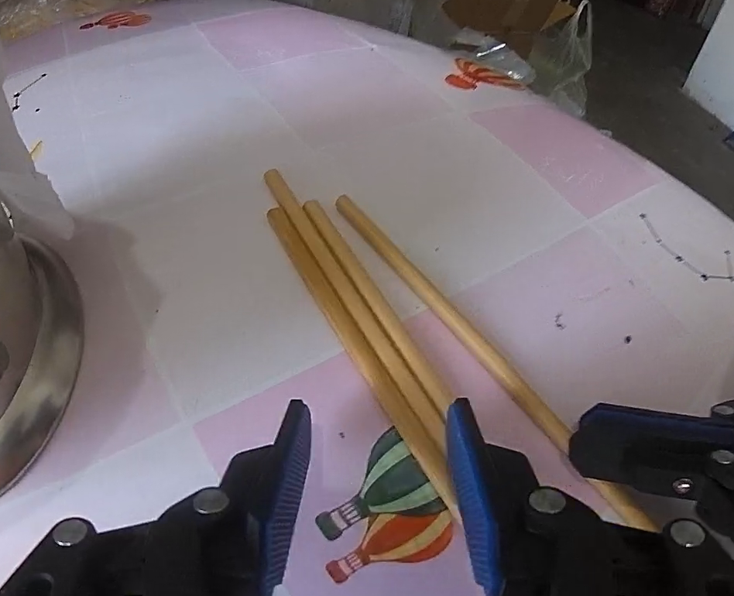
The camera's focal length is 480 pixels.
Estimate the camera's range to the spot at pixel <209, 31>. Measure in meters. 0.297 m or so.
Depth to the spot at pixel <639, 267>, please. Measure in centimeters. 20.5 cm or so.
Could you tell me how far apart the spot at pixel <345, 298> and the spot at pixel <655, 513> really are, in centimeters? It comes to 13.5 cm.
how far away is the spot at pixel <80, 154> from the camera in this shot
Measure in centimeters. Its depth is about 19.9 cm.
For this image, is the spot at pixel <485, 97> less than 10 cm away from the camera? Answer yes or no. no
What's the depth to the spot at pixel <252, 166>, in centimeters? Roughly 20.7 cm.
